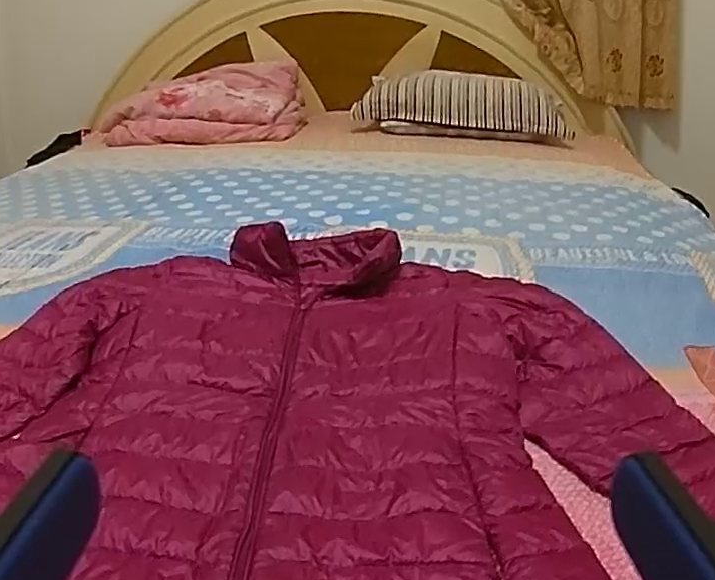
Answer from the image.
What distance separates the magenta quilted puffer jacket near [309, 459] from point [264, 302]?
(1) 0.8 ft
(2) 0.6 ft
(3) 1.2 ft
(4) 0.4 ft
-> (1) 0.8 ft
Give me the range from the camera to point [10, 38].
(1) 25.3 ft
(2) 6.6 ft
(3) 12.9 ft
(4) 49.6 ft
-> (2) 6.6 ft
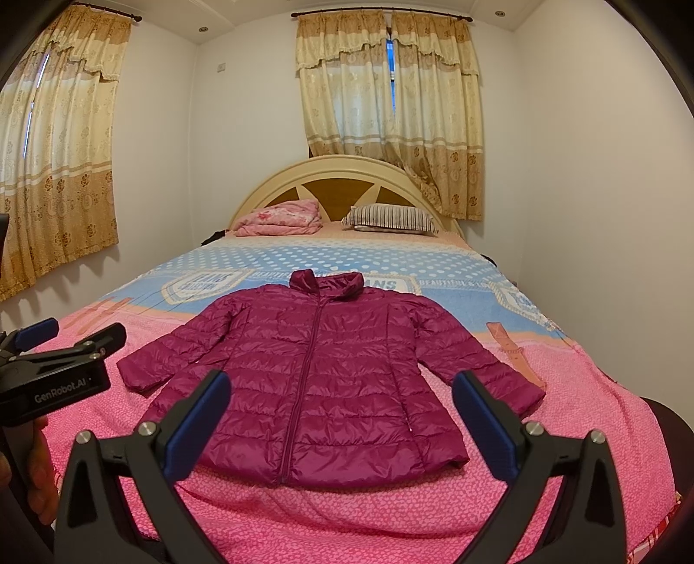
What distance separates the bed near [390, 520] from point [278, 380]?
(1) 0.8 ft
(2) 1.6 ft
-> (1) 0.8 ft
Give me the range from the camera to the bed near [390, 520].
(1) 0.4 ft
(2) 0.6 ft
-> (2) 0.6 ft
